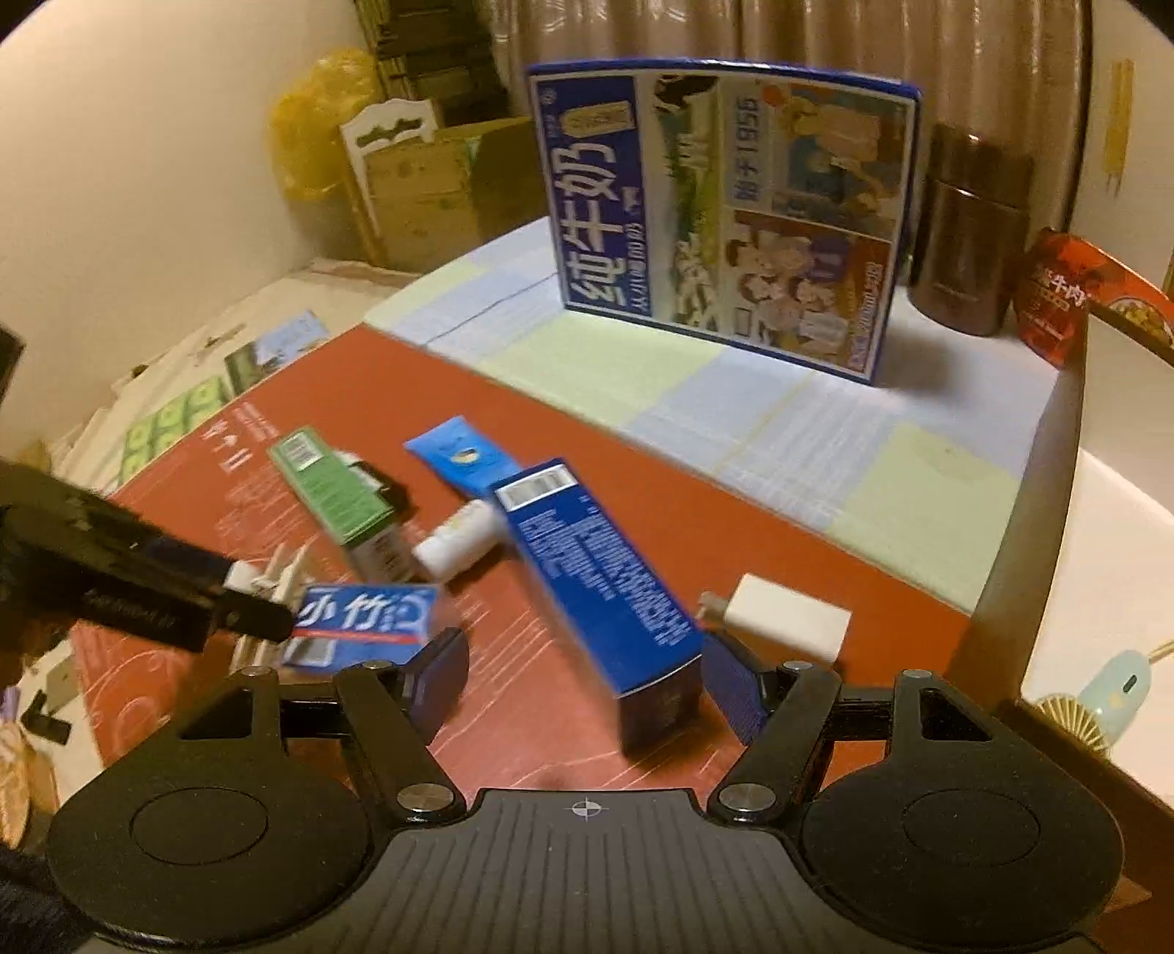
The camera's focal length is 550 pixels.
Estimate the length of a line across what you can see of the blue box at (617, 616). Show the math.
Physical span ≈ 12.9 cm
Edge pixels: (531, 468), (681, 724)
Span in pixels = √((681 − 531)² + (724 − 468)²) = 297 px
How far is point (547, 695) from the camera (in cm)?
23.9
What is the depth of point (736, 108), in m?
0.270
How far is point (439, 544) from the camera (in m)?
0.273
